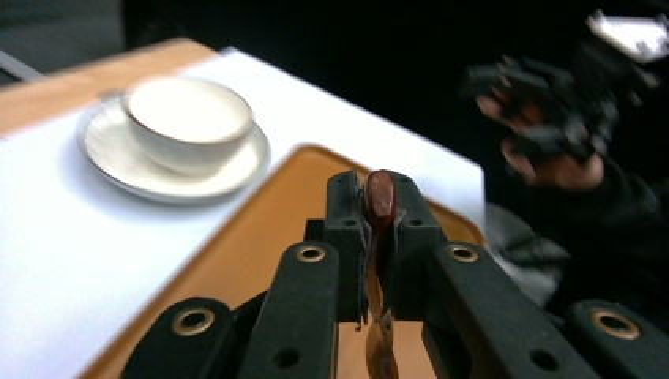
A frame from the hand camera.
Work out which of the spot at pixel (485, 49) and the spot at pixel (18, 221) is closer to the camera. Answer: spot at pixel (18, 221)
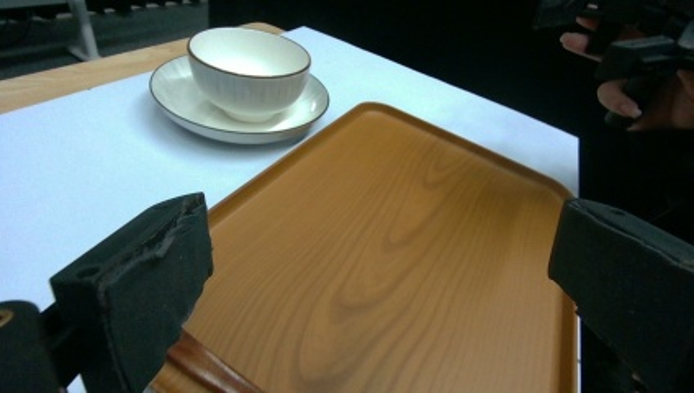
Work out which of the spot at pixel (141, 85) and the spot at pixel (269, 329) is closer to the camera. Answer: spot at pixel (269, 329)
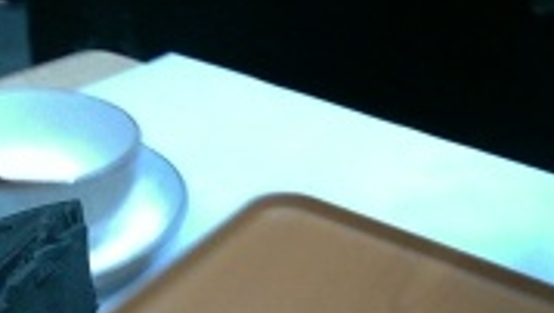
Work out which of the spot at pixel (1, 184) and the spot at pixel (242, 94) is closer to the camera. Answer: spot at pixel (1, 184)
